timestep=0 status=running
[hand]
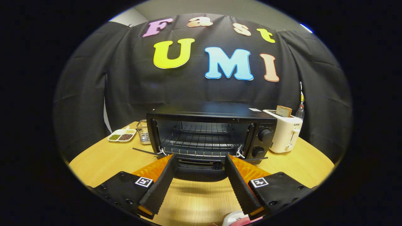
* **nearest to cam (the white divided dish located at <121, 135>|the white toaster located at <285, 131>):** The white toaster.
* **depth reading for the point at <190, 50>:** 58.2 centimeters.
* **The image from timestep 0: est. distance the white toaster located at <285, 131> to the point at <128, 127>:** 77.9 centimeters.
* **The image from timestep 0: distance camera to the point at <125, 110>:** 65.5 centimeters.
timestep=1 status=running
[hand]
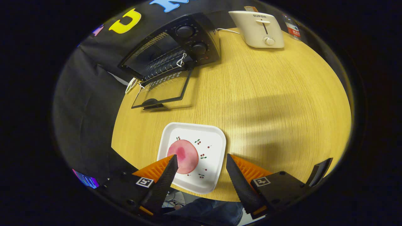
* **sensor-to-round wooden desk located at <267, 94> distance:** 16.8 centimeters.
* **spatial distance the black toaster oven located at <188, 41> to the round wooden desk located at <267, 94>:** 21.7 centimeters.
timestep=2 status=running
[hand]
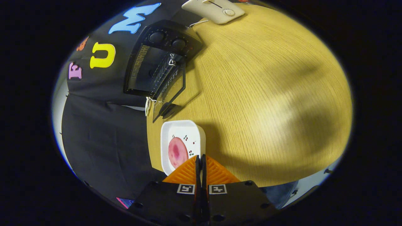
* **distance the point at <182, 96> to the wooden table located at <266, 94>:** 22.9 centimeters.
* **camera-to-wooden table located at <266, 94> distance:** 12.7 centimeters.
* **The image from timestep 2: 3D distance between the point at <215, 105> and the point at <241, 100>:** 5.6 centimeters.
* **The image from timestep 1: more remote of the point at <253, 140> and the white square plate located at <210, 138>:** The white square plate located at <210, 138>.
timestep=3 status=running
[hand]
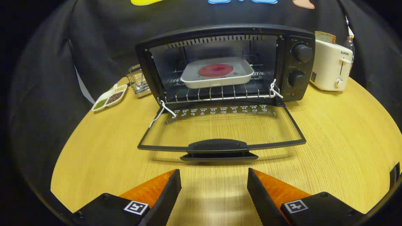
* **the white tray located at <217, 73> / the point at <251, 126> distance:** 13.3 centimeters.
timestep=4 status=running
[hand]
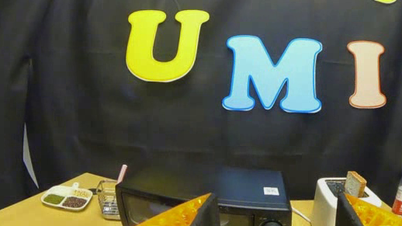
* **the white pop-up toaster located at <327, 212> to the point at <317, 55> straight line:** 68.5 centimeters.
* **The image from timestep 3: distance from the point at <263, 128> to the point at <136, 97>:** 39.5 centimeters.
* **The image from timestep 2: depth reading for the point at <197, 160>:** 12.5 centimeters.
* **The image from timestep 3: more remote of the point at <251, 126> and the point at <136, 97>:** The point at <136, 97>.
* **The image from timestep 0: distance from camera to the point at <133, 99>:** 64.9 centimeters.
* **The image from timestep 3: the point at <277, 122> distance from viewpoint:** 23.7 centimeters.
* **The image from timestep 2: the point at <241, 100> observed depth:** 15.9 centimeters.
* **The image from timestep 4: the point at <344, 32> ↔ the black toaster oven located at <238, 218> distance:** 89.5 centimeters.
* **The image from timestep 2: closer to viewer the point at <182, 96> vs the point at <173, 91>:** The point at <173, 91>.
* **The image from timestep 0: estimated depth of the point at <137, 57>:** 55.8 centimeters.
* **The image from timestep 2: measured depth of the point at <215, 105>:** 20.1 centimeters.
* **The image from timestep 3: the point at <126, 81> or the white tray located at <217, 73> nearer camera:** The white tray located at <217, 73>.
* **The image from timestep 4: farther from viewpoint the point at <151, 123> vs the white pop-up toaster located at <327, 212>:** The point at <151, 123>.
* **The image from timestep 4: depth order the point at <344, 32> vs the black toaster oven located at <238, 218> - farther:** The point at <344, 32>.
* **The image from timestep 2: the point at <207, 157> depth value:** 13.4 centimeters.
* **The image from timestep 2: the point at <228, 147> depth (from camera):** 17.6 centimeters.
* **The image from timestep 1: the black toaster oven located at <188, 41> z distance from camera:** 17.1 centimeters.
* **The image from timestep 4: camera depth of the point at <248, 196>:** 42.1 centimeters.
